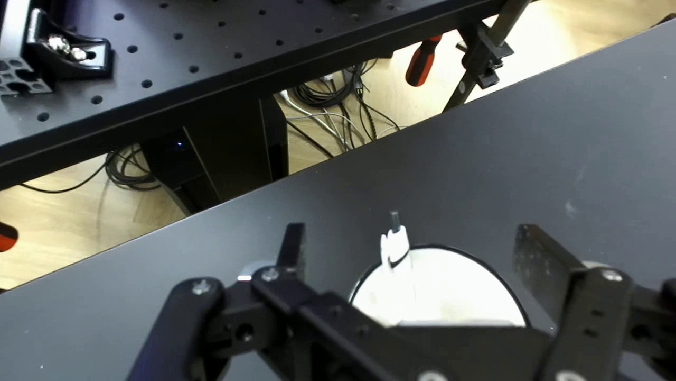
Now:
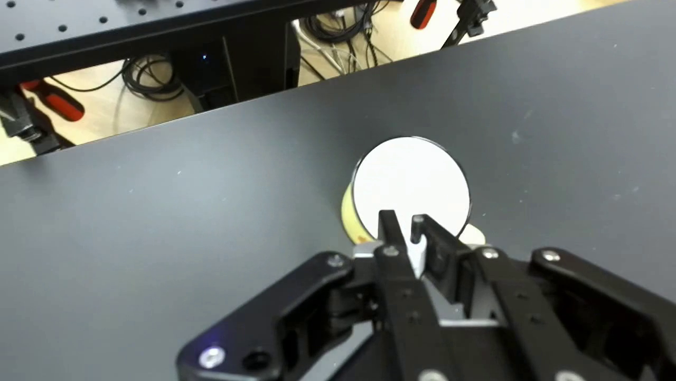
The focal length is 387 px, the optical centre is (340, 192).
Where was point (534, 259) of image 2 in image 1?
on the gripper
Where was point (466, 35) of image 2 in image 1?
[476, 86]
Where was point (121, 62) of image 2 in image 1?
[104, 155]
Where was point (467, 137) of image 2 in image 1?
[508, 218]
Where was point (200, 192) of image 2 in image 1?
hidden
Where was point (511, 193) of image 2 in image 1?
hidden
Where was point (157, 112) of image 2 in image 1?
[144, 202]
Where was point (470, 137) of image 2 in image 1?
[512, 218]
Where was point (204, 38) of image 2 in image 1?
[140, 138]
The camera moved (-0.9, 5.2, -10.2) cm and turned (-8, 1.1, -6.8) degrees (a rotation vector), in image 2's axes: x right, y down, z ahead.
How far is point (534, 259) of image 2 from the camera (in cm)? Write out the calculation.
Same point in image 1: it moves with the camera, so can't triangulate
Estimated depth ≈ 12.1 cm
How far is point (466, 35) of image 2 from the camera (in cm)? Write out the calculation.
Same point in image 1: (476, 86)
Lens distortion: small
Corrected for the turn = (476, 86) rotated by (8, -1.1, 6.8) degrees = (489, 44)
Disparity in x = 489 - 466 = 23 px
Pixels from centre = 489 - 340 = 149 px
Depth = (focal length × move right - pixels from centre × move ahead) / disparity = (387 × (-0.9) - 149 × (-10.2)) / 23 = (-348.3 - (-1519.8)) / 23 = 1171.5 / 23 = 50.9 cm
